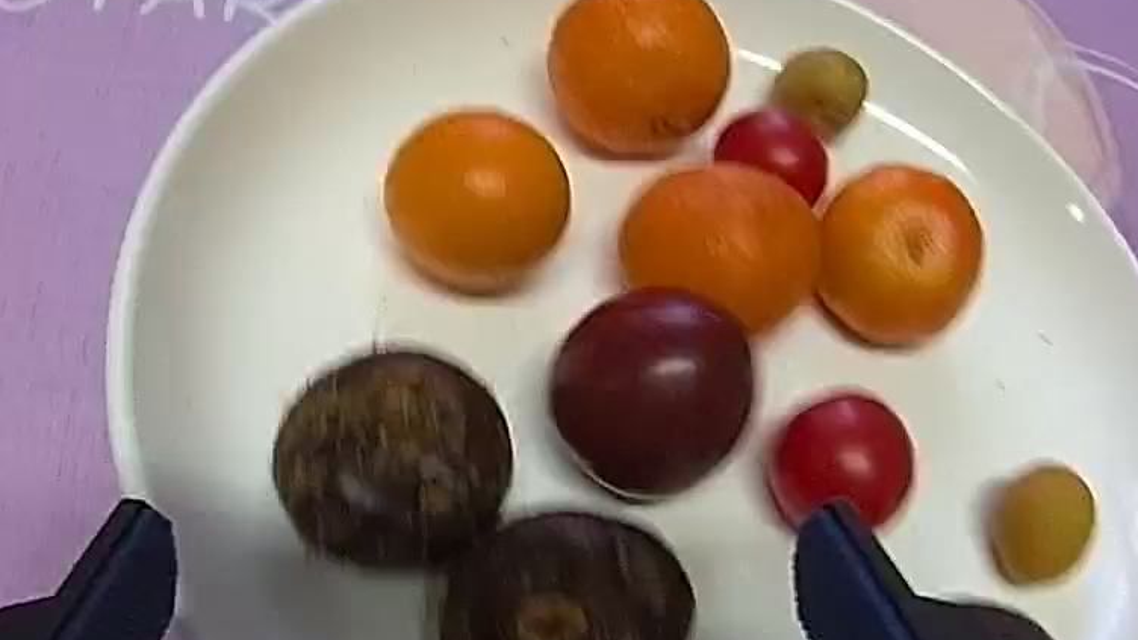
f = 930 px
> If the camera image were flipped horizontally, on which side of the dark wrinkled fruit at [391, 462] would the cherry tomato at [845, 448] appear, right or left?
A) right
B) left
B)
> If tape were laid horizontally from the left edge of the picture, which would it reach using less tape, the dark wrinkled fruit at [391, 462] or the cherry tomato at [845, 448]?
A) the dark wrinkled fruit
B) the cherry tomato
A)
